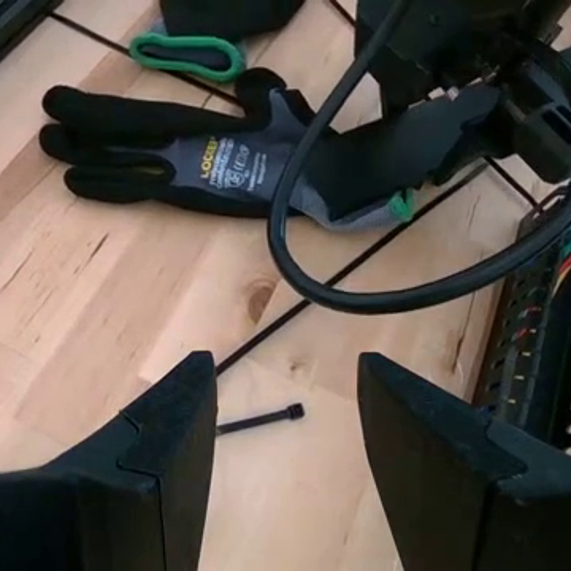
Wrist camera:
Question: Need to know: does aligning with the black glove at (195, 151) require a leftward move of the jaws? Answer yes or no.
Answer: yes

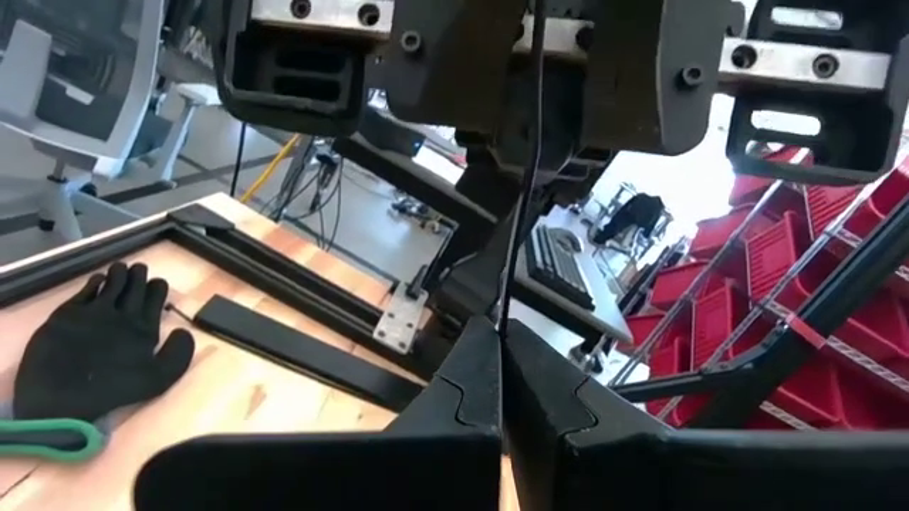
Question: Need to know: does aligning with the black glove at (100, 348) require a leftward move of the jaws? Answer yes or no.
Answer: yes

